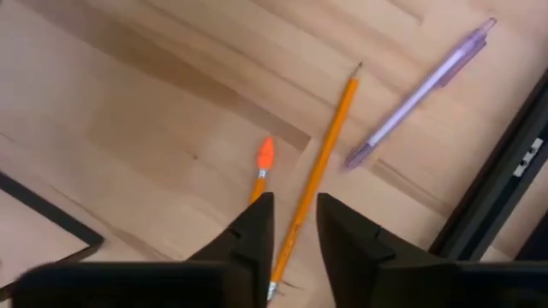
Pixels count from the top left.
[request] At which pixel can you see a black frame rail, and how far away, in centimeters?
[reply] (496, 197), 19 cm
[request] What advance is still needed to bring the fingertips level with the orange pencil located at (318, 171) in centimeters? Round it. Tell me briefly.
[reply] Close to 9 cm.
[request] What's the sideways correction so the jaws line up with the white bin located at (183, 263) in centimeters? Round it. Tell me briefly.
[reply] I'd need a view that shows the white bin, and this one doesn't.
